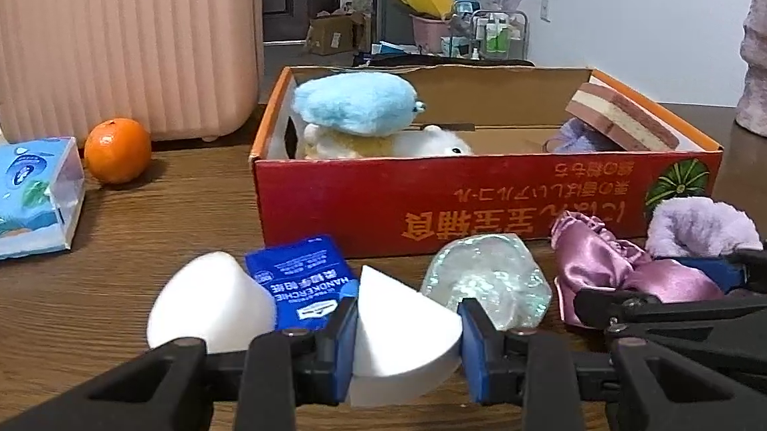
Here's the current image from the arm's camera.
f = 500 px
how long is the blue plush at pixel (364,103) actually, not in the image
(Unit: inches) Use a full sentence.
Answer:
The estimated length of the blue plush at pixel (364,103) is 3.5in.
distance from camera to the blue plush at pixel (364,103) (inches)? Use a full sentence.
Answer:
The blue plush at pixel (364,103) appears at a camera distance of 12.3in.
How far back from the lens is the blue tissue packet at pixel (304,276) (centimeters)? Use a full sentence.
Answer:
The blue tissue packet at pixel (304,276) is at a depth of 25.4cm.
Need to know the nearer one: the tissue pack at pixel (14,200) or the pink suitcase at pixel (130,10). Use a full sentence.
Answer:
Weighing the tissue pack at pixel (14,200) against the pink suitcase at pixel (130,10) for camera distance, the nearer is the tissue pack.
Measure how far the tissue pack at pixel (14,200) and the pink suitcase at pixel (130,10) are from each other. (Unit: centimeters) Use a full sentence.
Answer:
Measured in 3D, the distance from the tissue pack at pixel (14,200) to the pink suitcase at pixel (130,10) is 20.9cm.
